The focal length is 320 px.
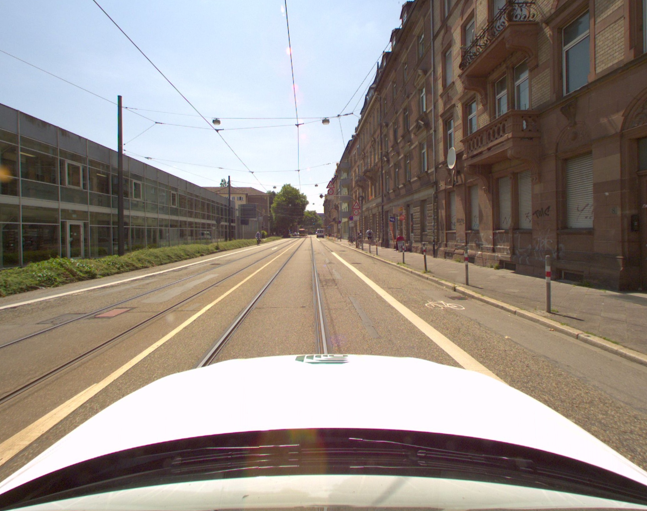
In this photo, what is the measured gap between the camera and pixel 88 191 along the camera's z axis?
60.3ft

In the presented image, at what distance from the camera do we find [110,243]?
813 inches

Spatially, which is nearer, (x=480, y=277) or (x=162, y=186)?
(x=480, y=277)

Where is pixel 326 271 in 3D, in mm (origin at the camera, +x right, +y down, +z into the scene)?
(81, 584, 12541)

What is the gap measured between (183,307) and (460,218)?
12.7 m

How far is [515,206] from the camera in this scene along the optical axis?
11087mm

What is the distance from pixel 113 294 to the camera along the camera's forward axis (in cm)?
800

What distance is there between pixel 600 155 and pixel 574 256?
2575 millimetres

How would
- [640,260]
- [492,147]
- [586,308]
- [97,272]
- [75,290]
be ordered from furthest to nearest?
[97,272]
[492,147]
[75,290]
[640,260]
[586,308]

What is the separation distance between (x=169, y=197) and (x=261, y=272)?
21372mm

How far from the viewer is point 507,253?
11.5 m

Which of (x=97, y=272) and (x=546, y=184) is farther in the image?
(x=97, y=272)

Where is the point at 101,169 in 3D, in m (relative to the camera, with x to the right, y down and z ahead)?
(-13.84, -5.33, 19.49)

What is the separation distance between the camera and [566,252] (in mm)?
8904

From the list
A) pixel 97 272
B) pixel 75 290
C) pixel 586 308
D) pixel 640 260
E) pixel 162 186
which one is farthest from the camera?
pixel 162 186

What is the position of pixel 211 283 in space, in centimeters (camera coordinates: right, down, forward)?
(-331, 81, 957)

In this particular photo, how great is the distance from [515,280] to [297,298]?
6115 millimetres

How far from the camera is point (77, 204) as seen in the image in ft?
57.7

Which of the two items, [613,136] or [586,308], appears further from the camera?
[613,136]

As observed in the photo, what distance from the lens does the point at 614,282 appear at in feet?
24.3

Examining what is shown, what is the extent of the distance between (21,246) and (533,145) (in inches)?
809

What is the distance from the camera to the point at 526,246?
10550 millimetres

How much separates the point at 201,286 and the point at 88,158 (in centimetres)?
1611
